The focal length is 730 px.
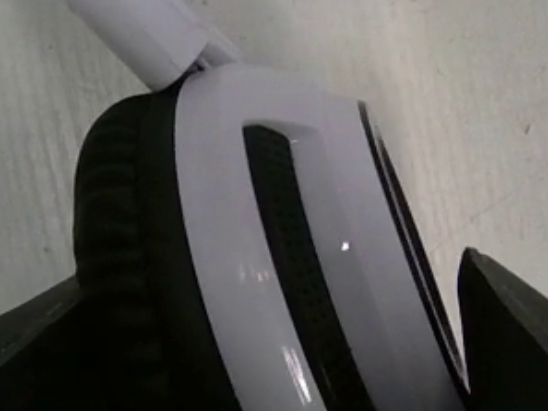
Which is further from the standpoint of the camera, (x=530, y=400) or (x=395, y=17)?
(x=395, y=17)

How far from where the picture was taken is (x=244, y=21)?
7.47 inches

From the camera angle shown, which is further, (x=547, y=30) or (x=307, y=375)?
(x=547, y=30)

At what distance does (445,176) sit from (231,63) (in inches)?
3.30

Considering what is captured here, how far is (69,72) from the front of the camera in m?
0.193

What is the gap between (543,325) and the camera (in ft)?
0.332

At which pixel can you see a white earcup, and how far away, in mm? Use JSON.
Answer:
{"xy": [296, 308], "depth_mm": 106}

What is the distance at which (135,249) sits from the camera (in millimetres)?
112

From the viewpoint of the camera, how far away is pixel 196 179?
11.2 centimetres

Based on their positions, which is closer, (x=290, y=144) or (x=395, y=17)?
(x=290, y=144)

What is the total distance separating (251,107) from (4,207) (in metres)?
0.106

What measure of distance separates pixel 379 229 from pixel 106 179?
0.146 ft

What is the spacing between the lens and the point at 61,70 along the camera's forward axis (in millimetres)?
193

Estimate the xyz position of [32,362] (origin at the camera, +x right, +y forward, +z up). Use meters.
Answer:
(-0.031, 0.095, -0.020)

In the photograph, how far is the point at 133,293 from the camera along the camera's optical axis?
0.363 ft

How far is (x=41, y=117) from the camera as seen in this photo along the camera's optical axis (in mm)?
196

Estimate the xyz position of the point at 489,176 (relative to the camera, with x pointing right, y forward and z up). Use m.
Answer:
(0.060, 0.196, 0.008)

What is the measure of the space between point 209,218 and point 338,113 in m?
0.034
